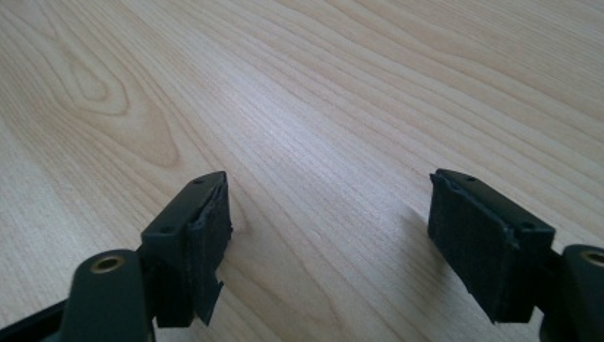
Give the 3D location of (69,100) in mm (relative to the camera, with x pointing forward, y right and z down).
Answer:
(134, -98, -30)

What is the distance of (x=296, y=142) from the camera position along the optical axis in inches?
4.81

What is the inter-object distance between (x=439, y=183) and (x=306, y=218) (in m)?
0.04

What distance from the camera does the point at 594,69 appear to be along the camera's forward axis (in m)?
0.14

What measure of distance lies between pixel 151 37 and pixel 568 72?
0.20 meters

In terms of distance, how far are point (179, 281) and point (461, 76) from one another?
5.45 inches

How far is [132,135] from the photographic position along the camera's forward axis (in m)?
0.12

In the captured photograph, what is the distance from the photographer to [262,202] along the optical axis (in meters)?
0.11

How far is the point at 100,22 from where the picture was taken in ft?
0.52

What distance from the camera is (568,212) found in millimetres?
108

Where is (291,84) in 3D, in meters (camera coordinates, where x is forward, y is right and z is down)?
(0.138, -0.004, -0.038)

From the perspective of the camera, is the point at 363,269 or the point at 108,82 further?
the point at 108,82

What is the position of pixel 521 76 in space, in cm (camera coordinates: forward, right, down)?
(14.1, 9.8, -4.2)

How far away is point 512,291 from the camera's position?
6.4cm

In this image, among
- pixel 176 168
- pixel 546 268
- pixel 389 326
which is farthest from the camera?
pixel 176 168

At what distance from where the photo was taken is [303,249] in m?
0.10

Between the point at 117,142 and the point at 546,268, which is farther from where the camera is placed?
the point at 117,142

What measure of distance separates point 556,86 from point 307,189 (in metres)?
0.12

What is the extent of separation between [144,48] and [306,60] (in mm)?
77

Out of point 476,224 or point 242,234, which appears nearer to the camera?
point 476,224

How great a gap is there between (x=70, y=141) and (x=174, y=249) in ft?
0.31

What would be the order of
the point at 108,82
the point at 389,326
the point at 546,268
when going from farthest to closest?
the point at 108,82, the point at 389,326, the point at 546,268

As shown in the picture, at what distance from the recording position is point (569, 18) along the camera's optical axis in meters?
0.16
